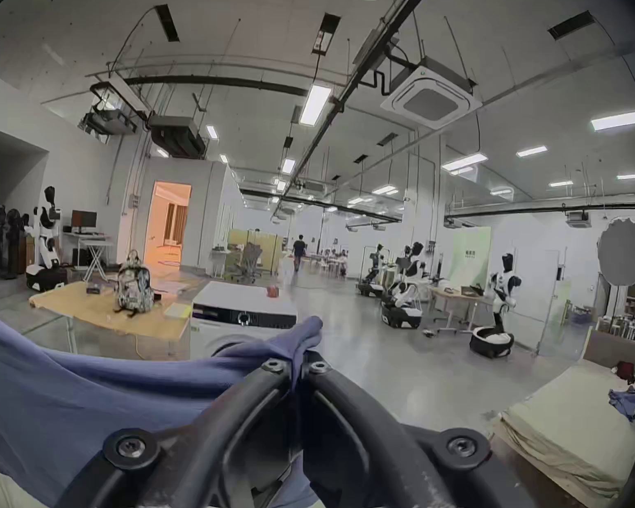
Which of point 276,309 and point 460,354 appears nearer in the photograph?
point 276,309

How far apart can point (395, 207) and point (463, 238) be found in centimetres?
348.8

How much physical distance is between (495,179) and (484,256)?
4558mm

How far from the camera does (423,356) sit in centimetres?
269.7

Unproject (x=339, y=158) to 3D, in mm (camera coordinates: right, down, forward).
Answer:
(854, -3555, 8198)

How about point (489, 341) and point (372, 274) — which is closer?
point (489, 341)

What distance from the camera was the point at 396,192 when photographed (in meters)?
7.32

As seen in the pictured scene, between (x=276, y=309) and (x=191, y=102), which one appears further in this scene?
(x=191, y=102)

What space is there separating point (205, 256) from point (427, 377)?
5419 millimetres

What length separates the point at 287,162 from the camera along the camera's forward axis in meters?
6.53

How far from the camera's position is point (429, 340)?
3.31 meters

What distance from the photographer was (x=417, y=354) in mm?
2780

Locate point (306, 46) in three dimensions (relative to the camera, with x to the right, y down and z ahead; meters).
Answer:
(-0.109, -3.807, 3.177)

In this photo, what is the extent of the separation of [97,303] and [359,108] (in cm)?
653.1

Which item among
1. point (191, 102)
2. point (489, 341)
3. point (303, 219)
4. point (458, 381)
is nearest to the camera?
point (458, 381)

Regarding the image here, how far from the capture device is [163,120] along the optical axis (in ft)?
11.90

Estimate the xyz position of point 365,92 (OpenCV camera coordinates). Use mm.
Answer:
(1199, -3766, 4572)

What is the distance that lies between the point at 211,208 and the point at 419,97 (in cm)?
516.6

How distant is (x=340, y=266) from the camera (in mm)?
7407

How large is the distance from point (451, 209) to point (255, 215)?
294.78 inches

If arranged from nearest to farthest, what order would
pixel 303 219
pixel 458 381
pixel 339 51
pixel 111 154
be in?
pixel 458 381, pixel 339 51, pixel 111 154, pixel 303 219

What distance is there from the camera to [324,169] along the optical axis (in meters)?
8.20

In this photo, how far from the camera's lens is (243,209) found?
7.52 m
